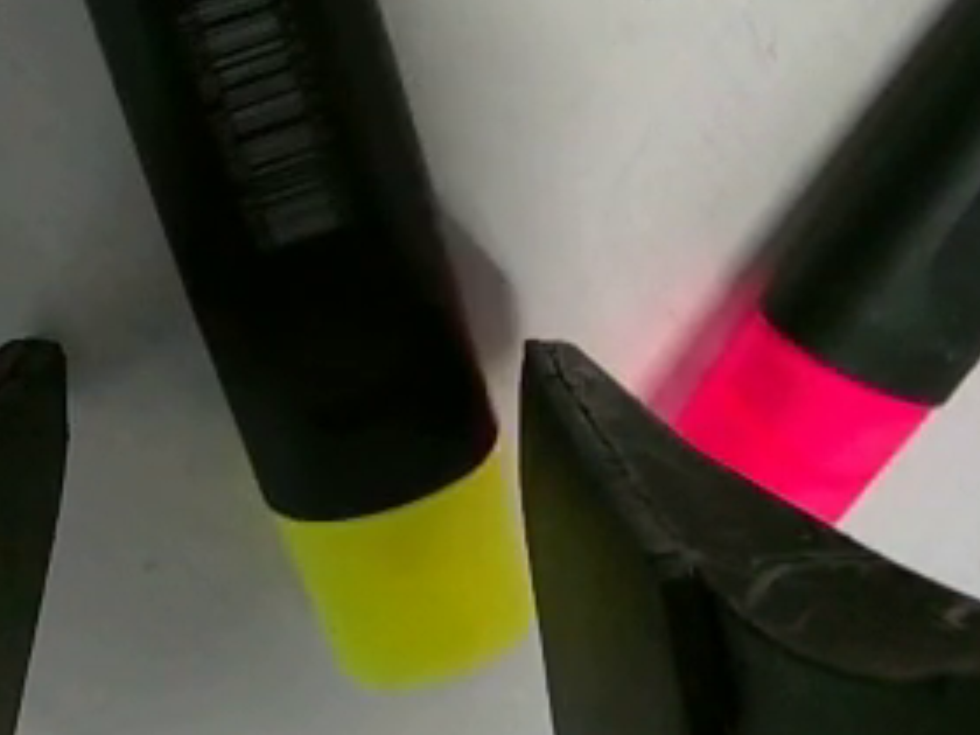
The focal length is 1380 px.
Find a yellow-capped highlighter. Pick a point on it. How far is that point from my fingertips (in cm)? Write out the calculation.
Where the fingertips would meet: pixel (284, 367), depth ≈ 14.9 cm
Yellow-capped highlighter: pixel (292, 201), depth ≈ 13.0 cm
Ahead = object depth − fingertip depth = 13.0 − 14.9 = -1.9 cm
Right of the fingertips ≈ 0.1 cm
Down from the fingertips ≈ -1.8 cm
Total distance = √(ahead² + right² + down²) = √((-1.9)² + 0.1² + (-1.8)²) = 2.6 cm
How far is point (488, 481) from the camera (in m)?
0.15
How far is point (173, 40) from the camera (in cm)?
12.1
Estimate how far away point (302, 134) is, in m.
0.13
